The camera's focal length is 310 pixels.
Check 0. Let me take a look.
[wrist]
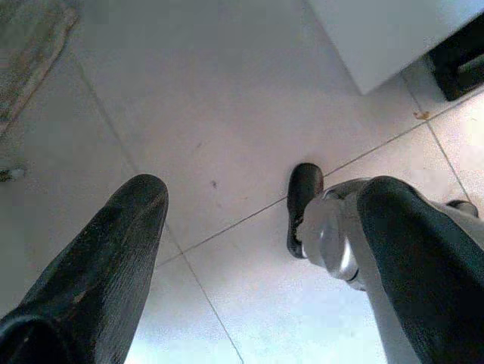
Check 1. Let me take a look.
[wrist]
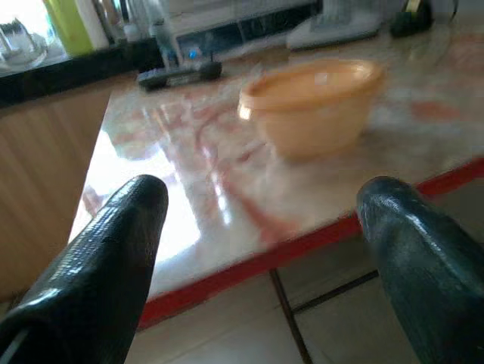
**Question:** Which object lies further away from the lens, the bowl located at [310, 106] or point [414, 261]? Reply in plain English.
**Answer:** Of the two, the bowl located at [310, 106] and point [414, 261], the farther is the bowl located at [310, 106].

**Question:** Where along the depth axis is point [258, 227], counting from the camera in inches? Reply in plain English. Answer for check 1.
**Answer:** The camera is separated from point [258, 227] by 8.4 in.

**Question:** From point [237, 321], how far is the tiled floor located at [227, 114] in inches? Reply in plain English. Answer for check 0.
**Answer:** The estimated distance from the tiled floor located at [227, 114] to point [237, 321] is 17.1 in.

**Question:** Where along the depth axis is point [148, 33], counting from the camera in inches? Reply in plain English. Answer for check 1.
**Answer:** Looking through the camera, point [148, 33] is about 44.2 in away.

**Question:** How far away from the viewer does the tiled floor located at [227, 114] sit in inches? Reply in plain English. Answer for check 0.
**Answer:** Seen from the camera, the tiled floor located at [227, 114] lies at a depth of 24.5 in.

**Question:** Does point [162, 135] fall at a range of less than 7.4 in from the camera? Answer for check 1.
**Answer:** No.

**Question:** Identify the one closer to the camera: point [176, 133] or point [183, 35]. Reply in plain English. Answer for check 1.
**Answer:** Of point [176, 133] and point [183, 35], nearest the camera position is point [176, 133].

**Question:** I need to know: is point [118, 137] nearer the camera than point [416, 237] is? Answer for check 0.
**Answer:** No.

